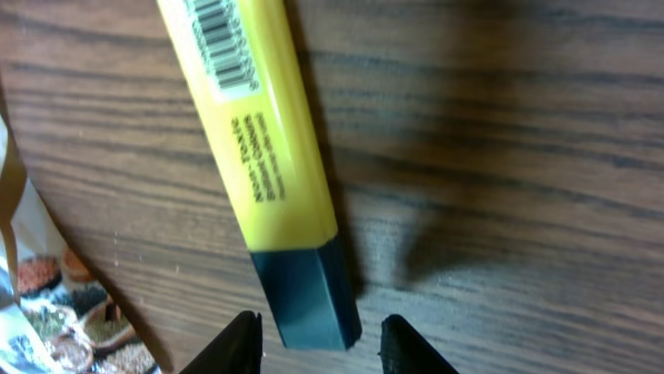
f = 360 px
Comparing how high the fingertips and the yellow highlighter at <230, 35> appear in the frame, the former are lower.
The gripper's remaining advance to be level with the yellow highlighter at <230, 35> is 5 millimeters.
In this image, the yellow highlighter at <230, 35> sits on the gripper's left.
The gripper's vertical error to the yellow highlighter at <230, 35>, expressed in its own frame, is 71 millimeters up.
